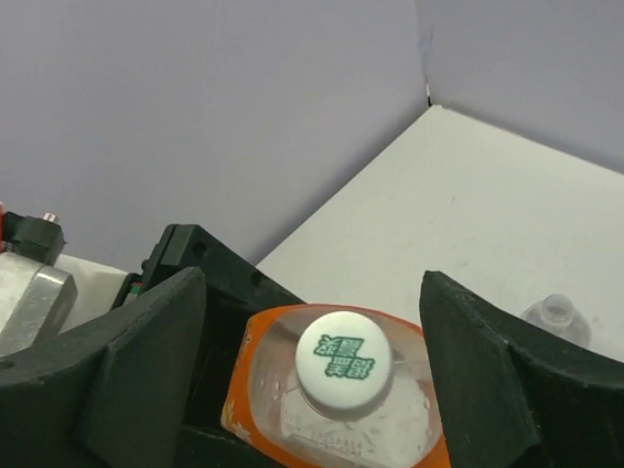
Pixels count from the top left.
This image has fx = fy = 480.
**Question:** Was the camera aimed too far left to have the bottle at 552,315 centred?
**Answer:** Yes.

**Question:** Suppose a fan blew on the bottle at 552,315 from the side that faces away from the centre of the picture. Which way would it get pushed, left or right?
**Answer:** Left.

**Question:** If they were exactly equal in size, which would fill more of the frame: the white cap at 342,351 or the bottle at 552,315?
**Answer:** The white cap.

